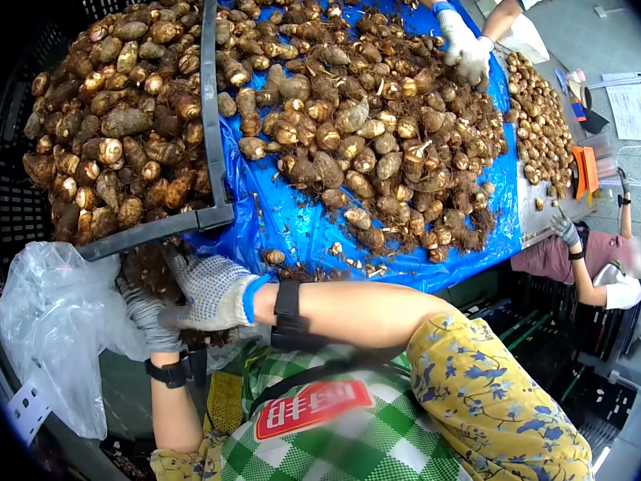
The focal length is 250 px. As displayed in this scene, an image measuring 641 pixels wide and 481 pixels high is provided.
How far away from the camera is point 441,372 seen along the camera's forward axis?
167mm

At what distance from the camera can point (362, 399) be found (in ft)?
0.617

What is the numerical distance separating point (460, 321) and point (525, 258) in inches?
42.40

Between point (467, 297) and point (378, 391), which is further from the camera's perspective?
point (467, 297)

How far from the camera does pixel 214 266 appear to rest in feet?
0.902

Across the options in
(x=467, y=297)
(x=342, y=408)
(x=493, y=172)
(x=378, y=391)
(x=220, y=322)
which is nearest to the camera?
(x=342, y=408)

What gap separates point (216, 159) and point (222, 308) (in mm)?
155

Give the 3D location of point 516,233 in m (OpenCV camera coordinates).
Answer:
(0.588, -0.023, 0.565)

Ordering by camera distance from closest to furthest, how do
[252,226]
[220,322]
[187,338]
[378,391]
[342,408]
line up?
1. [342,408]
2. [378,391]
3. [220,322]
4. [187,338]
5. [252,226]

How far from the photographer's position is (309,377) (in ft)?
0.989

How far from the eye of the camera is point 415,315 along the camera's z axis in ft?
0.783

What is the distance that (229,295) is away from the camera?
25.3 centimetres

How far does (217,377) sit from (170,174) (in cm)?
120.9

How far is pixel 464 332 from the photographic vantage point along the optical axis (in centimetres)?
18.5

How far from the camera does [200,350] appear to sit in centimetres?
30.1

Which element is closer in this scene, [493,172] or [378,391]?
[378,391]

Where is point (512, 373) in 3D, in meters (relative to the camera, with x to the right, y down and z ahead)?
(0.152, 0.108, 0.130)

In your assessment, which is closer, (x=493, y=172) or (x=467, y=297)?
(x=493, y=172)

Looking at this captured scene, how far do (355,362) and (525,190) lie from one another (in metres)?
0.758

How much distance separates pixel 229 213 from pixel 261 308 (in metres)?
0.106

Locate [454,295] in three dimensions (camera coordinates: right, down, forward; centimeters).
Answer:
(96.2, 39.9, 154.4)

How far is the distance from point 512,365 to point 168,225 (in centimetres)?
31.8

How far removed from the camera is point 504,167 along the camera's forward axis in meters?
0.546
